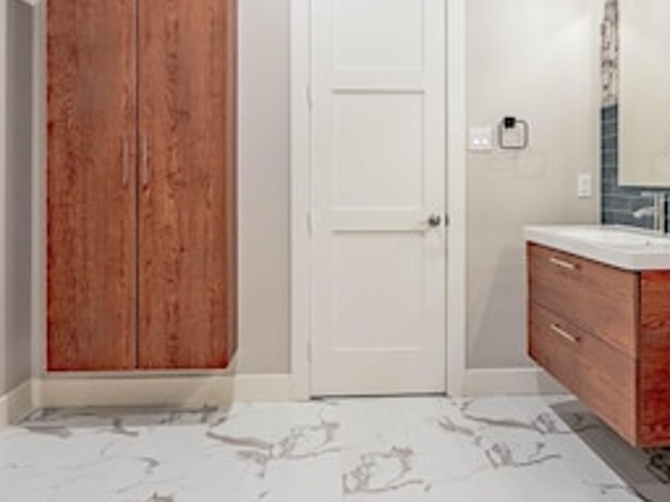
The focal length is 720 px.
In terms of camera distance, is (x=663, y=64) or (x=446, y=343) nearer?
(x=663, y=64)

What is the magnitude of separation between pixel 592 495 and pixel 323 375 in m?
1.43

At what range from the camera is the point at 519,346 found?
349cm

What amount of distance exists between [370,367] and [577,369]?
1.14 metres

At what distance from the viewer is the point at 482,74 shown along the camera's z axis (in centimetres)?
336

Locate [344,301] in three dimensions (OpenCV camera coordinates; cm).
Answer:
(6, 23, 348)

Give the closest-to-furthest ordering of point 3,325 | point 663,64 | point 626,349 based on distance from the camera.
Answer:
point 626,349, point 663,64, point 3,325

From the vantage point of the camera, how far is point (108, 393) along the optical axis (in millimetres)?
3502

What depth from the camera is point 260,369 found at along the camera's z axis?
3.51 meters

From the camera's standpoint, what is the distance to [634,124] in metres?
2.95

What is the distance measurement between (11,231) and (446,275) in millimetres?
1950

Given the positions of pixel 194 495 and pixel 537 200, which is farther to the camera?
pixel 537 200

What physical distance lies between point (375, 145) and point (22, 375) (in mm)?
1889

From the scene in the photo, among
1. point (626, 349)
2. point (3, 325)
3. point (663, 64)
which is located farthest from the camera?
point (3, 325)

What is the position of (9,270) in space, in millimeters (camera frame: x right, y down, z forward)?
(-1376, 65, 3235)

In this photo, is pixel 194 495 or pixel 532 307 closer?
pixel 194 495

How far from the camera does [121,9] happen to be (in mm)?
2913

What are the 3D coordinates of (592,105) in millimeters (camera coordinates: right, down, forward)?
(1272, -716, 3398)

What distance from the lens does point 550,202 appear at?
3.45m

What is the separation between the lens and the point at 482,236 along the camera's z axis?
346cm

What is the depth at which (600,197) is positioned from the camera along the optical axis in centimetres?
343

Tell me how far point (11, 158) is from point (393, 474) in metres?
2.10

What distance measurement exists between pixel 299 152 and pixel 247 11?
2.32 ft
